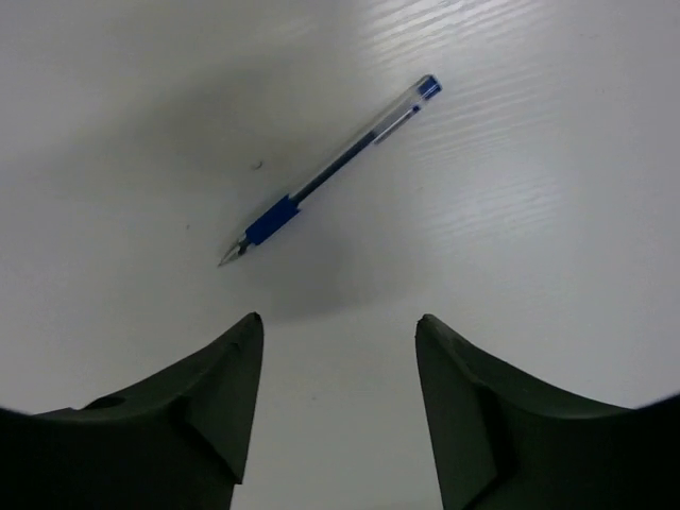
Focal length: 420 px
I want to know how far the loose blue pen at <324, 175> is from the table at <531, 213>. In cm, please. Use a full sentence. A string stretched from the loose blue pen at <324, 175> to the table at <531, 213> would measure 11 centimeters.
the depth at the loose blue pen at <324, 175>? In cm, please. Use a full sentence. Relative to the camera, the loose blue pen at <324, 175> sits at a depth of 20 centimeters.
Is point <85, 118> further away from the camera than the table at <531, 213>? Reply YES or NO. NO.
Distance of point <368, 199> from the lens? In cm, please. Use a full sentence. The range from the camera to point <368, 199> is 21 centimeters.
